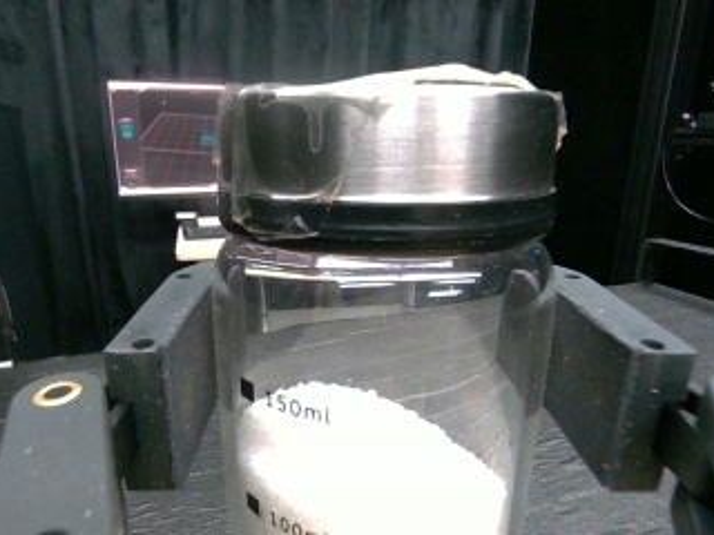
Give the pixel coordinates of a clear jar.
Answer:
(382,368)

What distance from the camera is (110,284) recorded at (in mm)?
1934

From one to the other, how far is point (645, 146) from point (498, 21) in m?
1.222

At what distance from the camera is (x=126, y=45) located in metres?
1.793

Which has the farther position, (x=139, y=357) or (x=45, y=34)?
(x=45, y=34)

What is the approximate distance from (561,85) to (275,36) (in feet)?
3.989

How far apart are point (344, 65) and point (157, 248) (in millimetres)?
1108

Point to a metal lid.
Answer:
(391, 146)

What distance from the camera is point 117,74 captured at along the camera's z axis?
1.802 metres

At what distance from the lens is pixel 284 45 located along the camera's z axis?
198.0cm

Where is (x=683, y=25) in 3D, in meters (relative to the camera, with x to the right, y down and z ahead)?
(0.720, -0.535, 1.117)

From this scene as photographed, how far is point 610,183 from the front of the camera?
1.275 meters

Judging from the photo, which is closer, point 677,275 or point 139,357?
point 139,357

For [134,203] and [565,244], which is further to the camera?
[134,203]

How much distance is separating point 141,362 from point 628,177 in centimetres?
139.8

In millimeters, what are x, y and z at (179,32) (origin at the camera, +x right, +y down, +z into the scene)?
(-695, -922, 1845)

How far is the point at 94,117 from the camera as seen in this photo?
71.09 inches

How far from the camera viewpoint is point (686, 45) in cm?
113.2

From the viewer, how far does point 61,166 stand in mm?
1800
